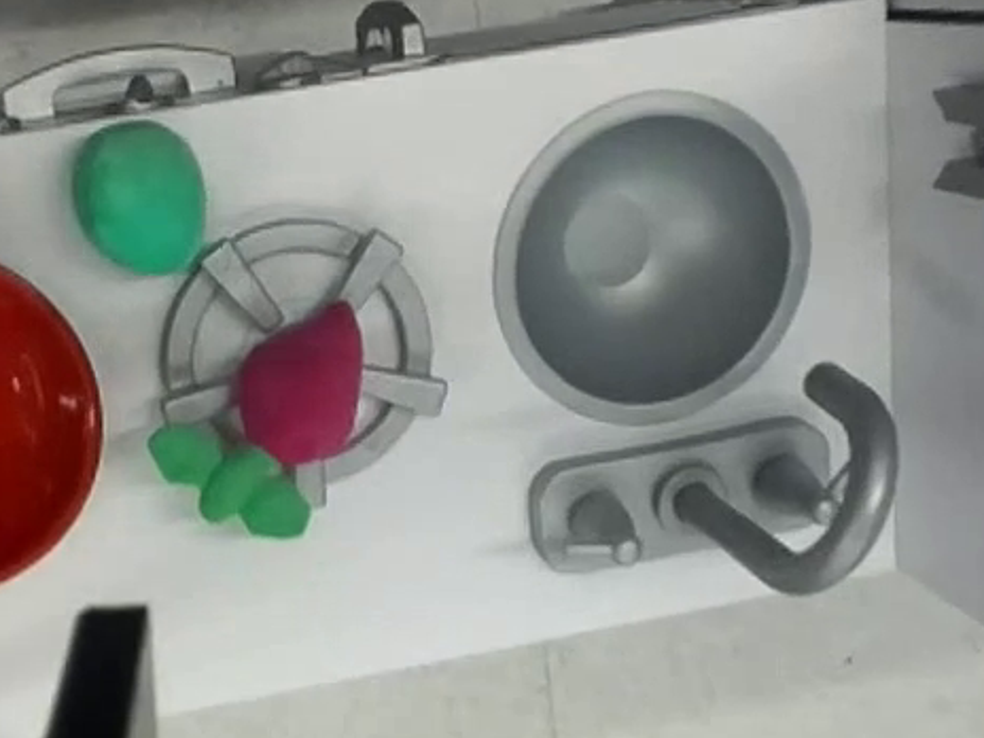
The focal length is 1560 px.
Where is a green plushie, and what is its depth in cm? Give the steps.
Pixel: (138, 191)
Edge pixels: (137, 121), (137, 272)
Apparent size = 272 − 121 = 151 px
Real size ≈ 6.8 cm
Distance from the camera = focal length × real size ÷ apparent size = 1560 × 6.8 ÷ 151 = 70.3 cm
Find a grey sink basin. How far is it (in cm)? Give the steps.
Pixel: (656, 227)
Edge pixels: (652, 94), (652, 420)
Apparent size = 420 − 94 = 326 px
Real size ≈ 16.8 cm
Distance from the camera = focal length × real size ÷ apparent size = 1560 × 16.8 ÷ 326 = 80.4 cm
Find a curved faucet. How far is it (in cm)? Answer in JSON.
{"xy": [845, 503], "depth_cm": 79.5}
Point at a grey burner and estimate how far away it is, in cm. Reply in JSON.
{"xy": [297, 266], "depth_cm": 76.0}
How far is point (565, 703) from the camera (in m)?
1.36
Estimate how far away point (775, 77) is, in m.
0.77
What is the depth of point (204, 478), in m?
0.75
